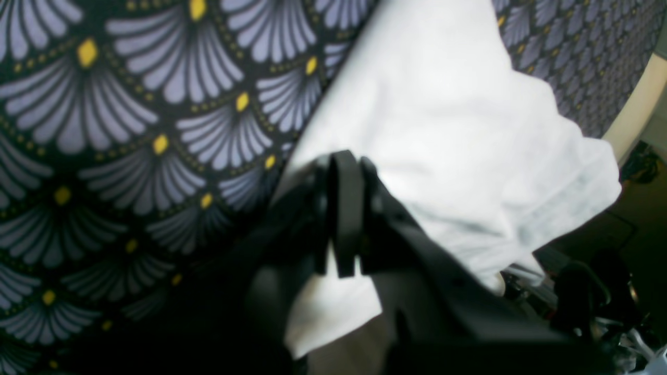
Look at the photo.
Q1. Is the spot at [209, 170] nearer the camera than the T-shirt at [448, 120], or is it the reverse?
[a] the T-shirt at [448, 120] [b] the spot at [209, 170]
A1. b

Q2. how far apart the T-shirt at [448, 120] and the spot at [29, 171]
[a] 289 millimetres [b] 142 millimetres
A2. b

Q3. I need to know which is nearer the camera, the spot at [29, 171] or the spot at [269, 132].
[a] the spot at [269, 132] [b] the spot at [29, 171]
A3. b

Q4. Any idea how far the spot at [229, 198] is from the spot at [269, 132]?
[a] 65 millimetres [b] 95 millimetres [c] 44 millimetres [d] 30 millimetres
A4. d

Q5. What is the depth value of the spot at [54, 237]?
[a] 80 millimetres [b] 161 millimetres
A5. a

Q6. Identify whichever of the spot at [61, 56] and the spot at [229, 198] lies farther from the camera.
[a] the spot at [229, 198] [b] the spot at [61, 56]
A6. a

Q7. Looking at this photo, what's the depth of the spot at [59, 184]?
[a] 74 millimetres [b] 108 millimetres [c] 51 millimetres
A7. a

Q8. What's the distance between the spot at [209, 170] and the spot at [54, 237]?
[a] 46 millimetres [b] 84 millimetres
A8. a

